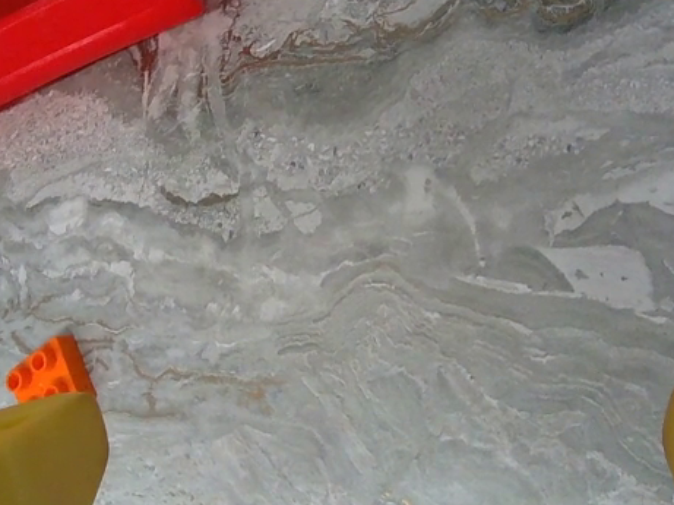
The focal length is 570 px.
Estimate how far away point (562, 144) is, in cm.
19.4
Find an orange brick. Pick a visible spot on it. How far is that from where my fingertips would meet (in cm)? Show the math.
Where the fingertips would meet: pixel (385, 417), depth: about 9.3 cm
Orange brick: pixel (50, 368), depth: about 24.2 cm
Ahead = object depth - fingertip depth = 24.2 - 9.3 = 14.9 cm
Right of the fingertips: about -14.2 cm
Down from the fingertips: about 3.6 cm
Distance = sqrt(ahead^2 + right^2 + down^2) = sqrt(14.9^2 + (-14.2)^2 + 3.6^2) = 20.9 cm
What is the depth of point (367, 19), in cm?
22.7
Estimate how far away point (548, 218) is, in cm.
19.2
